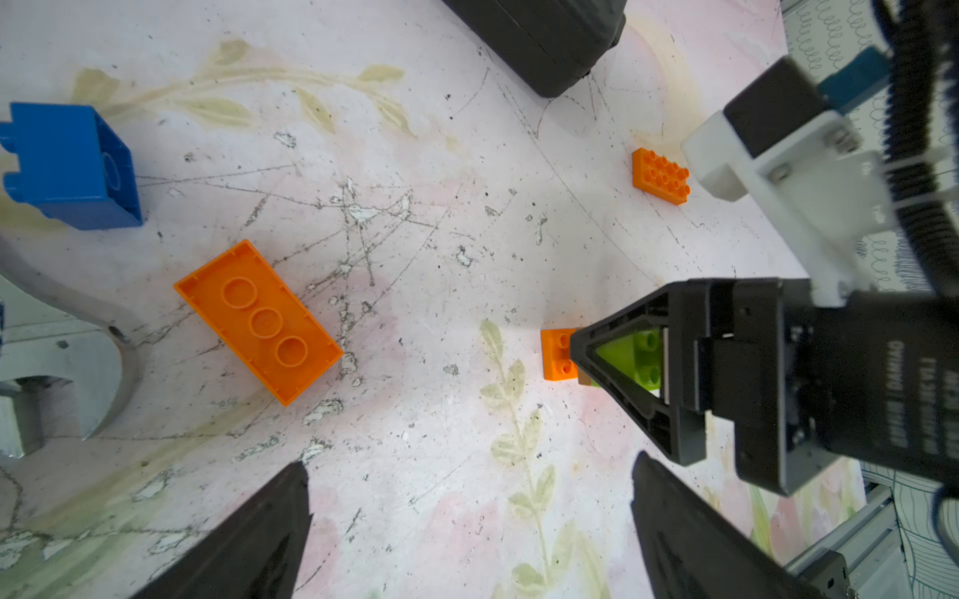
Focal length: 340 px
If the camera stays put, does the upturned orange brick at pixel <259, 321> need to go right or left to end up horizontally centred?
Right
What is the camera-frame offset (left/right, up/down, forward/back) of the studded orange brick at pixel <662, 175> relative to the upturned orange brick at pixel <259, 321>? A rough figure will do.
260 millimeters to the right; 108 millimeters up; 152 millimeters forward
